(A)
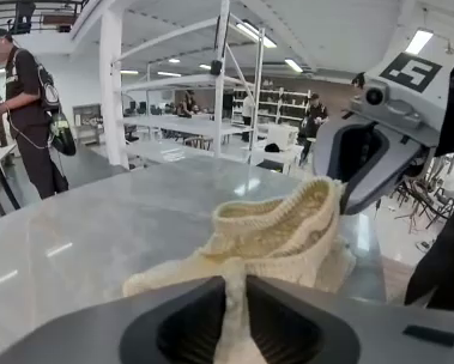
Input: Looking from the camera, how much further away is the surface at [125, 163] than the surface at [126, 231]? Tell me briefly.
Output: Around 2.42 m deeper.
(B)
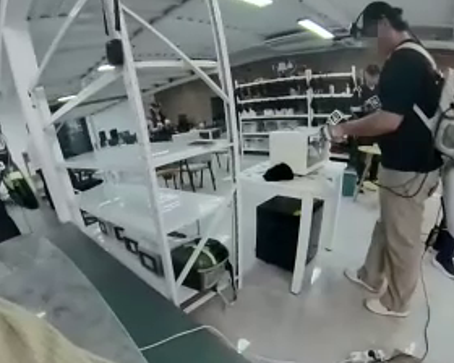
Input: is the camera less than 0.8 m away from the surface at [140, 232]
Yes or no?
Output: no
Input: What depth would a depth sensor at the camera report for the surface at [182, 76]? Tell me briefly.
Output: Around 1.52 m.
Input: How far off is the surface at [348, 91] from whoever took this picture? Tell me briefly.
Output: 5.27 m from the camera.
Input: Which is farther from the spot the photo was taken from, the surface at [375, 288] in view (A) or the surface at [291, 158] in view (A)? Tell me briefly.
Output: The surface at [291, 158] in view (A) lies farther out.
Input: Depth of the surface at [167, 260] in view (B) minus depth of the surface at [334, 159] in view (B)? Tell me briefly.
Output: Around -4.24 m, I think.
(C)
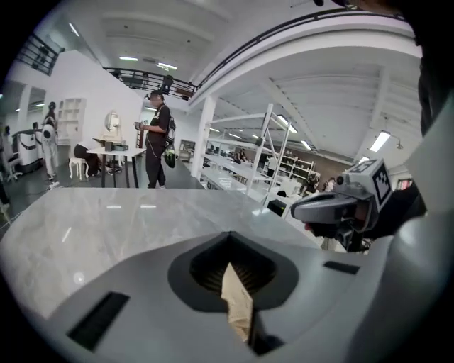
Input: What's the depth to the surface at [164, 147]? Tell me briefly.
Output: That's 1.47 m.
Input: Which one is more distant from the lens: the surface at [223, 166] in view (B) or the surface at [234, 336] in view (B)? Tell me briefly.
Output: Farther: the surface at [223, 166] in view (B)
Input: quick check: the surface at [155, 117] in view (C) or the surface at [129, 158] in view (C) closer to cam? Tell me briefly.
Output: It's the surface at [155, 117] in view (C).
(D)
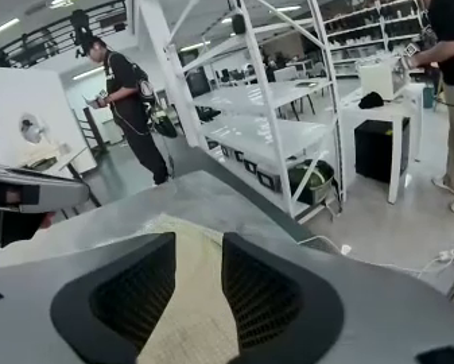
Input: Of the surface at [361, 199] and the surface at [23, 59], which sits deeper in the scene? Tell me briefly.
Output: The surface at [23, 59] is the more distant one.
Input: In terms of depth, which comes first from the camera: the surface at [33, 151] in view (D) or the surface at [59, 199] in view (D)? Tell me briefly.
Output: The surface at [59, 199] in view (D) is nearer.
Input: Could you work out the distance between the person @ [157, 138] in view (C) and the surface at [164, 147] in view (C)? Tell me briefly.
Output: It's about 0.17 m.
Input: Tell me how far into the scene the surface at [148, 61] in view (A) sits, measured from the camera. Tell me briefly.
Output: Around 2.29 m.
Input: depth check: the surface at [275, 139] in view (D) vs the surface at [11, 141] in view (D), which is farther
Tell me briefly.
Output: The surface at [11, 141] in view (D) is more distant.
